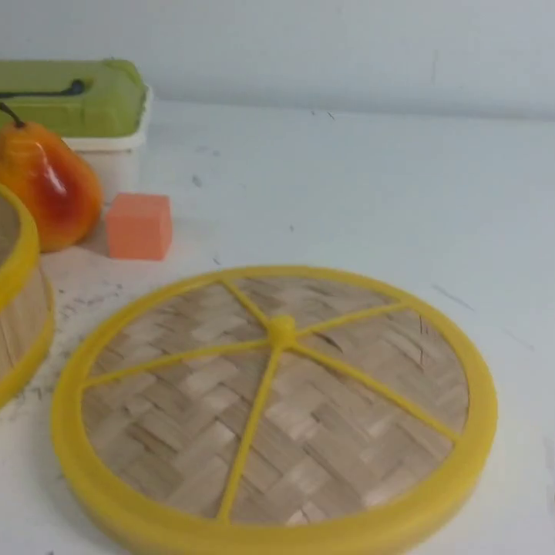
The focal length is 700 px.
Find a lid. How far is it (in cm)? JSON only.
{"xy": [277, 405], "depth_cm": 32.4}
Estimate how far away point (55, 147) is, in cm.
46.1
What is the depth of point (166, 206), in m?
0.484
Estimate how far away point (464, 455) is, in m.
0.315
